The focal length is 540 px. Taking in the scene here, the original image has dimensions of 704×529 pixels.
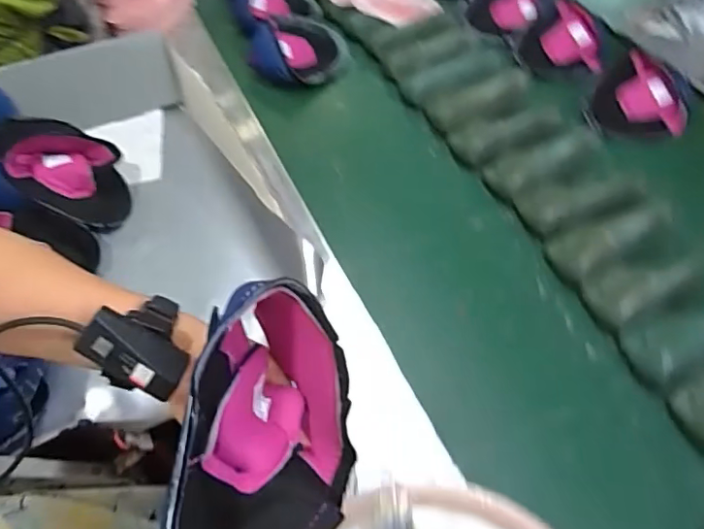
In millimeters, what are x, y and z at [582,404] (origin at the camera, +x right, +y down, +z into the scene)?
(300, 179, 728)

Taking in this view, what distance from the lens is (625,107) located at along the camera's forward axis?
100.3 cm

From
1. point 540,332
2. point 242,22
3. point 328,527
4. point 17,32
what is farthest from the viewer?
point 242,22

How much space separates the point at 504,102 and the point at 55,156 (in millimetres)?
759

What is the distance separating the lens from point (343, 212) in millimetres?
935

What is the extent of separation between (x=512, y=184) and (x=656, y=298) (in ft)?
0.867

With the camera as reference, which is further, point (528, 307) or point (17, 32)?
point (17, 32)

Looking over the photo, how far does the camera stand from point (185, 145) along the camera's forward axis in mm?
977

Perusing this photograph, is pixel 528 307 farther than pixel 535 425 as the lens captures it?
Yes

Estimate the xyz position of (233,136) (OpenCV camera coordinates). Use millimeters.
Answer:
(-187, -203, 836)

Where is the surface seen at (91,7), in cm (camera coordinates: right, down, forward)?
(-59.8, -59.1, 119.4)

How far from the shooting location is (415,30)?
3.630 ft

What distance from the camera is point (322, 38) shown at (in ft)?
3.719

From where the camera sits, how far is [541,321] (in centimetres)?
79.8

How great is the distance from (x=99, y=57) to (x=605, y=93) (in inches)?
36.65

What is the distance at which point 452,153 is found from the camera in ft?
3.122

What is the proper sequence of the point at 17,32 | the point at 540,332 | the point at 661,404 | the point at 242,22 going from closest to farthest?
the point at 661,404 < the point at 540,332 < the point at 17,32 < the point at 242,22

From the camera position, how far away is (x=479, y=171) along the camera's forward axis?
92.5cm

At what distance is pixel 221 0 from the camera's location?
124.7cm

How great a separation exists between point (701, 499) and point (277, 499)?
53.2cm

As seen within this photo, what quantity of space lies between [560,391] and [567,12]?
0.833m

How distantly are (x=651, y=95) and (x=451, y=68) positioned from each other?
14.50 inches

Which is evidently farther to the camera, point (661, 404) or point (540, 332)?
point (540, 332)
